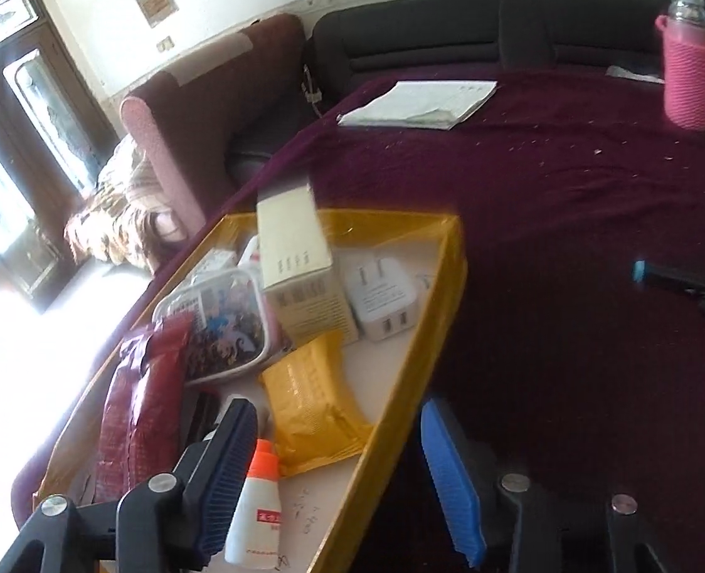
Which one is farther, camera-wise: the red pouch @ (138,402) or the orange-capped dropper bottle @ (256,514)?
It would be the red pouch.

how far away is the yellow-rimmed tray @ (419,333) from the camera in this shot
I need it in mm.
That's 196 millimetres.

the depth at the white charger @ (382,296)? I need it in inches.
About 9.5 inches.

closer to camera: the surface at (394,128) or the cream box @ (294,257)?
The cream box @ (294,257) is closest.

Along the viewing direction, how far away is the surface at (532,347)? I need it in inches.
Somewhere near 8.4 inches.

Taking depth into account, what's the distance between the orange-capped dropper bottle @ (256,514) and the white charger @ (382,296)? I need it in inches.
I'd say 5.8 inches.

